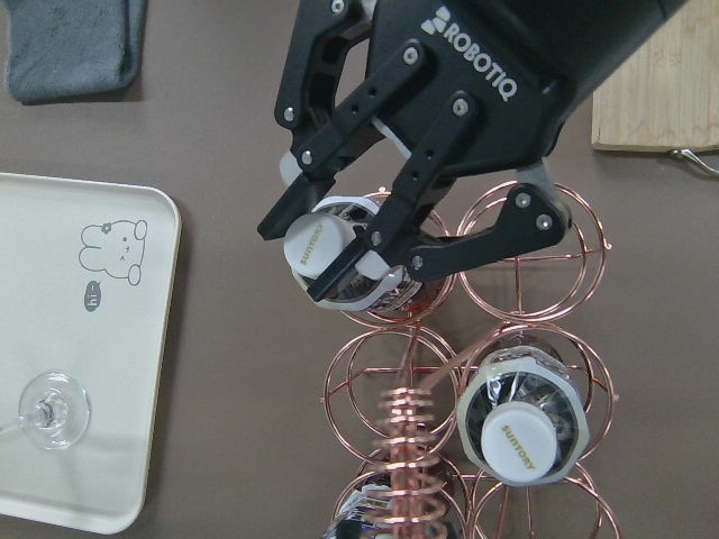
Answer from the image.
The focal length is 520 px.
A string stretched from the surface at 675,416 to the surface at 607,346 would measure 75 millimetres.
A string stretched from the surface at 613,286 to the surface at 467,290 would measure 118 millimetres.
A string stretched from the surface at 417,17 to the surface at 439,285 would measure 266 millimetres.
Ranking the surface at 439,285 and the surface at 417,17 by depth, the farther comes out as the surface at 439,285.
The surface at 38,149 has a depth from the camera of 491 millimetres.
